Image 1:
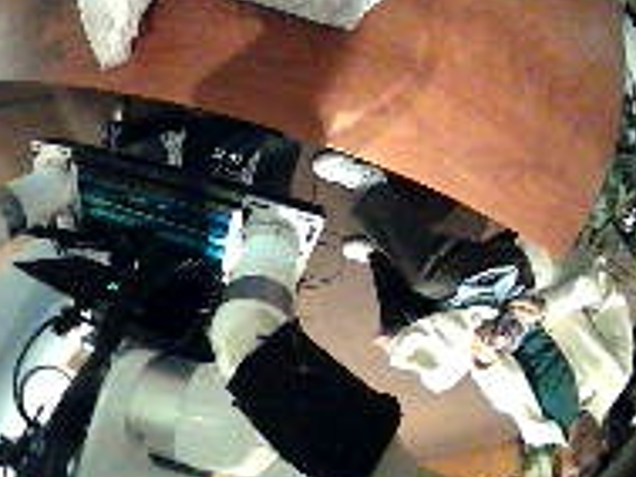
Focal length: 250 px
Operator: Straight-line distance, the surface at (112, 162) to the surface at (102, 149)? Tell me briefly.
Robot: roughly 2.2 inches
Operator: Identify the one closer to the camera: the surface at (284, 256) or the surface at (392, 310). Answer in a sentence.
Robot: The surface at (284, 256) is closer.
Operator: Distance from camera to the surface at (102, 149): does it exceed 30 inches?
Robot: No.
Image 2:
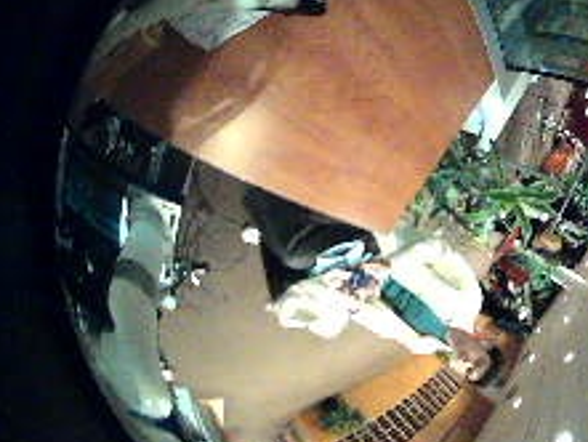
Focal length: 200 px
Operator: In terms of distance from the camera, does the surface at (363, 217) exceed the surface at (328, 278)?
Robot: No.
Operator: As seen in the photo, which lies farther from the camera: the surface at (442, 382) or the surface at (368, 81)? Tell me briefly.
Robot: the surface at (442, 382)
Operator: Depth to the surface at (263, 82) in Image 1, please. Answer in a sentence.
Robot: That's 9.9 inches.
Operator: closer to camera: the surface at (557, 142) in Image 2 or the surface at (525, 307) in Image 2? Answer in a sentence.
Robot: The surface at (557, 142) in Image 2 is closer to the camera.
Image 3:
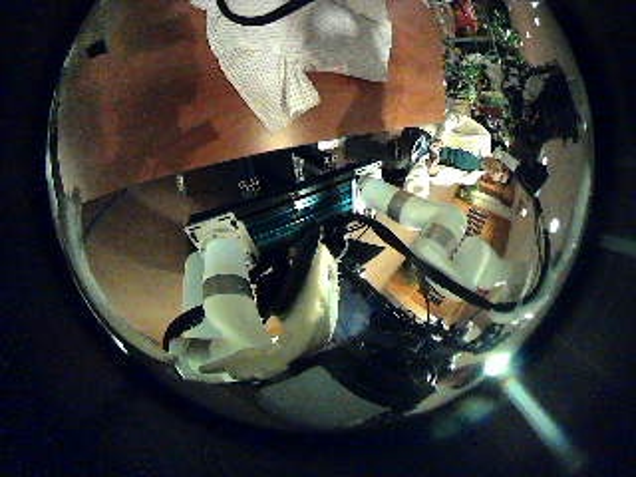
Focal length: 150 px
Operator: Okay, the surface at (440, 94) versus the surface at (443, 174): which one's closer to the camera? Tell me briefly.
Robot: Looks like the surface at (440, 94).
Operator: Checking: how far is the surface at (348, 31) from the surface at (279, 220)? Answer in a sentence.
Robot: They're about 18.7 inches apart.
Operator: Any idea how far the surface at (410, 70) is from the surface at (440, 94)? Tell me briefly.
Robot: Estimated: 12.3 inches.
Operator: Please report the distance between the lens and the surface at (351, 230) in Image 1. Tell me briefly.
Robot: Approximately 47.7 inches.
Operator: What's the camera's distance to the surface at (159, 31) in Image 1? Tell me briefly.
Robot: 8.0 inches or so.
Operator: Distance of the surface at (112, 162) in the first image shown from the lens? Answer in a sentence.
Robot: The surface at (112, 162) in the first image shown sits about 12.9 inches away.
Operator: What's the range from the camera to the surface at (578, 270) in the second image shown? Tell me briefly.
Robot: Close to 49.3 inches.
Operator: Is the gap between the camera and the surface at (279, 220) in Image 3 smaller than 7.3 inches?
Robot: No.
